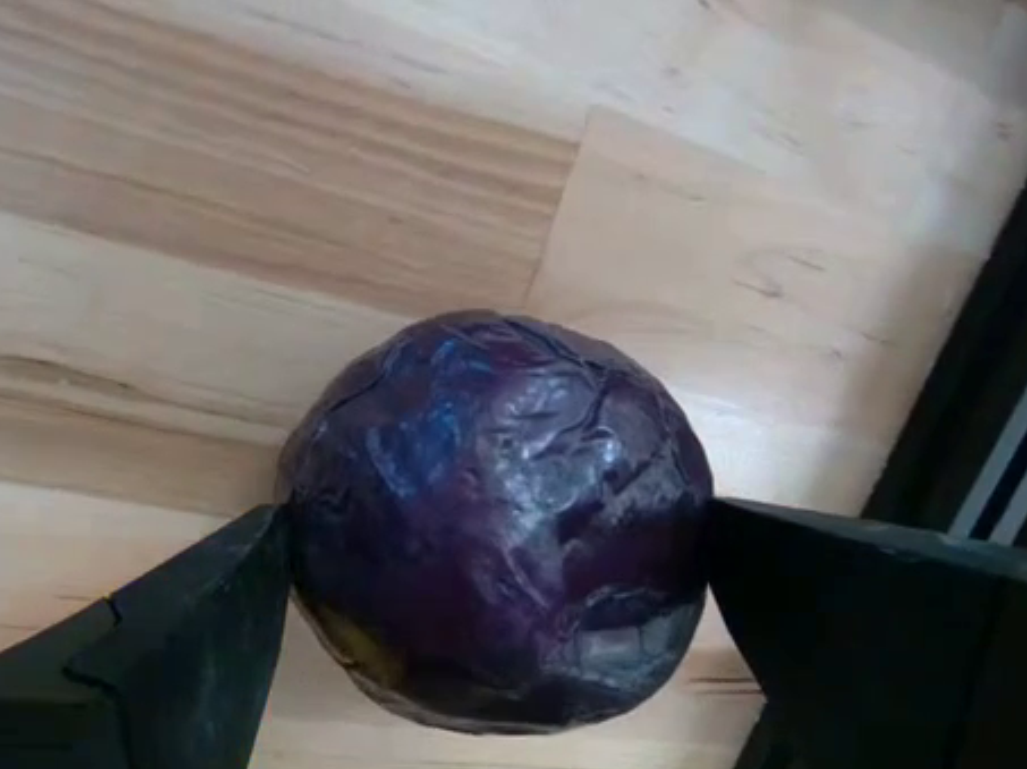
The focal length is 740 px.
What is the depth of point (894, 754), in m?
0.069
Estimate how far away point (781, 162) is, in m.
0.141
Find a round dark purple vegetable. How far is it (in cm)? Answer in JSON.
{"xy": [499, 518], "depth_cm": 8.8}
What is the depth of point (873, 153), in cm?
14.6
